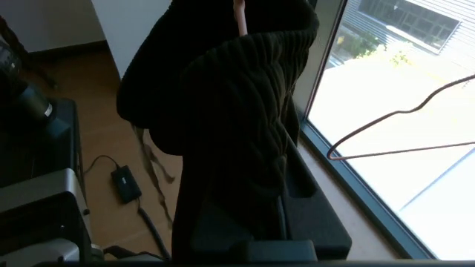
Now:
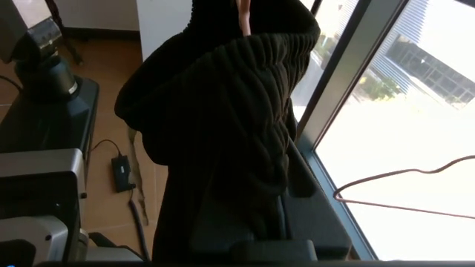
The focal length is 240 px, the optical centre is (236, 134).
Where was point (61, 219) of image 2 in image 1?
[70, 240]
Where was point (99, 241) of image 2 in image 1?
[119, 254]
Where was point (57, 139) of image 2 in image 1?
[46, 163]
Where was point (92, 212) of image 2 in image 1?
[104, 228]
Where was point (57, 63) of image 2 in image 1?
[25, 88]
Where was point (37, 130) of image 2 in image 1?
[23, 159]
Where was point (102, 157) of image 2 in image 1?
[101, 173]
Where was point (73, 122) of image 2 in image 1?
[56, 144]
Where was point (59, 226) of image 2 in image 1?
[69, 246]
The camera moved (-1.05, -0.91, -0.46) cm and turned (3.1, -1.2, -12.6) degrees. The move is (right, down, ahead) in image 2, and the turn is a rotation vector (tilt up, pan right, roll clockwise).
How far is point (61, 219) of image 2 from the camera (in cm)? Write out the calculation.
In image 1: (70, 240)
Lens distortion: small
Corrected for the turn = (70, 240) rotated by (-3.1, 1.2, 12.6) degrees = (53, 215)
Parallax in x = 53 - 61 = -8 px, too small to triangulate
Estimated depth: about 37.7 cm
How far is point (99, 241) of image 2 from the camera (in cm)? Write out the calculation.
In image 1: (119, 254)
Lens distortion: small
Corrected for the turn = (119, 254) rotated by (-3.1, 1.2, 12.6) degrees = (97, 240)
Parallax in x = 97 - 99 = -2 px, too small to triangulate
Estimated depth: about 89.3 cm
